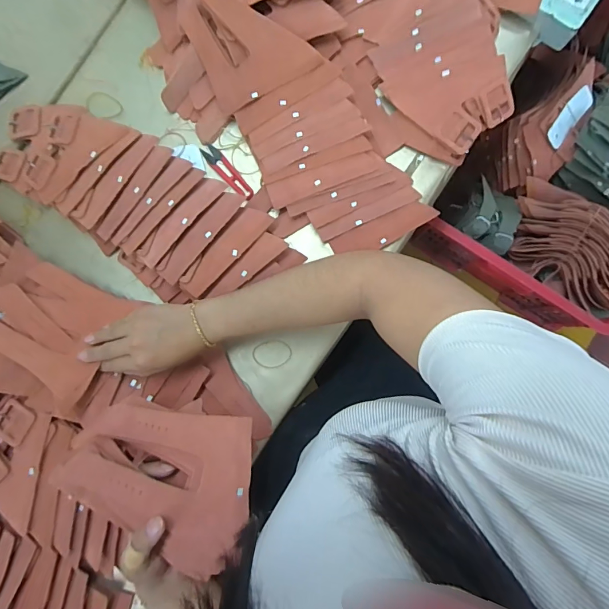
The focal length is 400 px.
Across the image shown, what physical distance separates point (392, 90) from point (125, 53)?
38.4cm

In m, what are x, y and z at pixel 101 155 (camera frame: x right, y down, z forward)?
(-0.260, -0.190, 0.511)

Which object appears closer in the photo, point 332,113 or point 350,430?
point 350,430

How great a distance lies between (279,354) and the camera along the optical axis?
548 millimetres

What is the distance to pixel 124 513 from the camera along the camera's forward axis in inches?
14.64

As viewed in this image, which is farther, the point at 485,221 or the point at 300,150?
the point at 485,221

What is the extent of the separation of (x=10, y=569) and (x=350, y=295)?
0.560 metres

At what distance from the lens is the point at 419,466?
240 millimetres

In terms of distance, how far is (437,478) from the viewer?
223 mm

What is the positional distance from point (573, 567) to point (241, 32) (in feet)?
1.926

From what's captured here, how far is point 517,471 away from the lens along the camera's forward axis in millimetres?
185

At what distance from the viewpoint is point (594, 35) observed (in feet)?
2.602

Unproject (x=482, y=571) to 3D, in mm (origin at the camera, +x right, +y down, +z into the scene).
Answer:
(79, 119, 178)

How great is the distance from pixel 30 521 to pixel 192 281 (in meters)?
0.357

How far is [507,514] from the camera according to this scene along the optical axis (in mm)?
181

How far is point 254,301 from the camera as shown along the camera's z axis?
1.389ft

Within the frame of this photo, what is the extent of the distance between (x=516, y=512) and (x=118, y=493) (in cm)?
33.3

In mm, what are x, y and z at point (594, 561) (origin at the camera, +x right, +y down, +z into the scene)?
(113, 100, 155)

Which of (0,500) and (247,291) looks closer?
(247,291)

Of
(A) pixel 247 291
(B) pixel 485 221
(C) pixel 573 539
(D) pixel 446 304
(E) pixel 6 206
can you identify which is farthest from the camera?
(B) pixel 485 221

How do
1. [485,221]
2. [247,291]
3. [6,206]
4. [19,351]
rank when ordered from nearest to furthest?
[247,291] → [19,351] → [6,206] → [485,221]

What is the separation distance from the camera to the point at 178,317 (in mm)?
462

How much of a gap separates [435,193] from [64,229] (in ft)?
1.745
